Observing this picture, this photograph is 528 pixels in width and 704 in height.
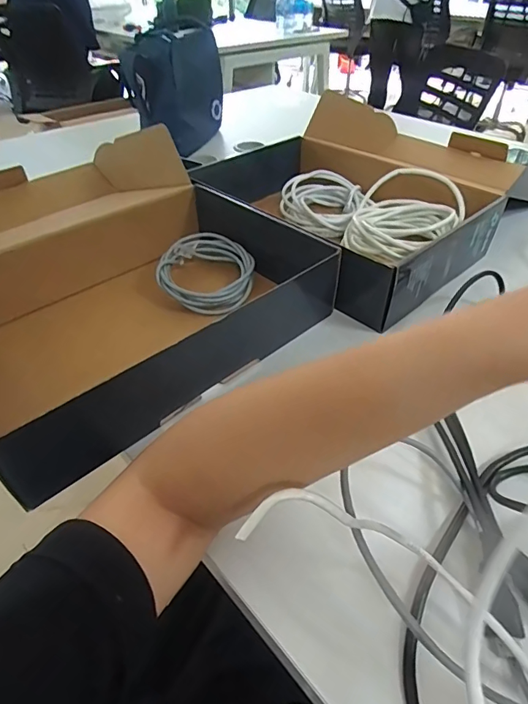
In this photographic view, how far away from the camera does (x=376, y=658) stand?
9.60 inches

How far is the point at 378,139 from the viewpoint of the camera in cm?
83.0

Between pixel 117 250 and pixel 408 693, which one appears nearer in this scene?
pixel 408 693

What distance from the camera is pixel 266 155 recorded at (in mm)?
693

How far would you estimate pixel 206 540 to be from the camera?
0.252 meters

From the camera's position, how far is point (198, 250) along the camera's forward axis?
0.540 meters

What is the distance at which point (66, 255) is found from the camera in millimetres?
476

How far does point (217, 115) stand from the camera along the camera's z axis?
95.6 centimetres

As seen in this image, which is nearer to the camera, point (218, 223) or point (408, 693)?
point (408, 693)

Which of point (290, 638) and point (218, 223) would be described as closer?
point (290, 638)

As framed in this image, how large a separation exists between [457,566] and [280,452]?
0.498 ft

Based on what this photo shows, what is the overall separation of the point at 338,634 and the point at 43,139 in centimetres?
130.6

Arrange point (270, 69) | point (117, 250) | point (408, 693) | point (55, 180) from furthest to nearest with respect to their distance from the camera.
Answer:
point (270, 69), point (55, 180), point (117, 250), point (408, 693)

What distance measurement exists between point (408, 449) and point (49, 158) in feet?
4.081

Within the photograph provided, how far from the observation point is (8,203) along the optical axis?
2.285 feet

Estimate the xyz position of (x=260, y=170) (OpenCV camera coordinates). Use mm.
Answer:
(-5, -288, 696)

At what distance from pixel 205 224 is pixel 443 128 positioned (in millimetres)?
519

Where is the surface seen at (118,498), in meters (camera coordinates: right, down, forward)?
(-0.084, 0.084, 0.253)

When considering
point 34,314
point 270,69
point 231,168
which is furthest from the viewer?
point 270,69

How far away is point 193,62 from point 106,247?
0.545 metres

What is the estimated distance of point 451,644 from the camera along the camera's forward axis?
9.94 inches

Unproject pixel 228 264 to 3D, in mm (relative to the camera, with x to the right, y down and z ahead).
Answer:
(-46, -114, 567)

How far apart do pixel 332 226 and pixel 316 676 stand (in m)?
0.500
